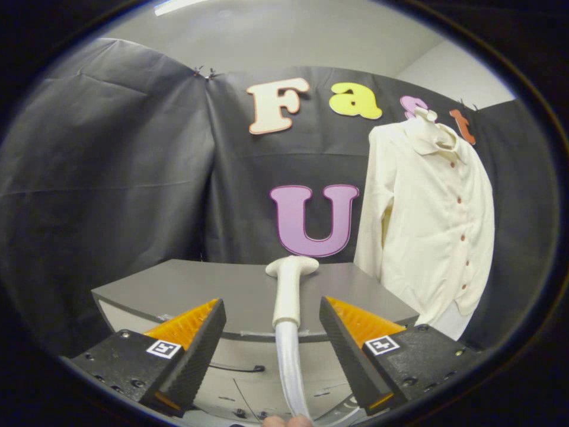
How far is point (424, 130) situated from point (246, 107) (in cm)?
66.2

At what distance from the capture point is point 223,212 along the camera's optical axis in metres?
0.657

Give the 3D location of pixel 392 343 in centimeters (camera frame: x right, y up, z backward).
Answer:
(5.4, -7.1, -6.3)

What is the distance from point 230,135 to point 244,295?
663 millimetres

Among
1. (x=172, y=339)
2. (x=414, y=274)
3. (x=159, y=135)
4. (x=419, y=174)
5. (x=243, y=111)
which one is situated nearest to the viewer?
(x=172, y=339)

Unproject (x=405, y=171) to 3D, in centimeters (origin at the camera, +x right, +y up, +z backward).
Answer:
(24.8, 10.1, -33.3)

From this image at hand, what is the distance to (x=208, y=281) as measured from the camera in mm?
332

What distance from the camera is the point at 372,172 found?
372mm

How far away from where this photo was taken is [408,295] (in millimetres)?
290

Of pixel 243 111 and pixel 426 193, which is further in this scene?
pixel 243 111

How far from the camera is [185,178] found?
546 mm

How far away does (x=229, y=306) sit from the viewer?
0.238 meters

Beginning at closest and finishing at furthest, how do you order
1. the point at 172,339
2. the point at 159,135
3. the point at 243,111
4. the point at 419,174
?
the point at 172,339
the point at 419,174
the point at 159,135
the point at 243,111

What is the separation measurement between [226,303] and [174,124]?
654 millimetres

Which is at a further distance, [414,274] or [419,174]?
[419,174]

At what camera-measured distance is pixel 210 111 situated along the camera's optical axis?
668 millimetres

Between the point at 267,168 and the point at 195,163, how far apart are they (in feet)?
0.846

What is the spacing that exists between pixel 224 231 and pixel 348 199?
0.448 meters

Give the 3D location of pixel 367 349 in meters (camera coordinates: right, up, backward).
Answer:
(0.041, -0.073, -0.064)

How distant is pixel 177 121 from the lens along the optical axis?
541 millimetres

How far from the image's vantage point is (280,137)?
67.9cm

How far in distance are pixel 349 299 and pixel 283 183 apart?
519 millimetres

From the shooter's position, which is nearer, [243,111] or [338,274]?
[338,274]
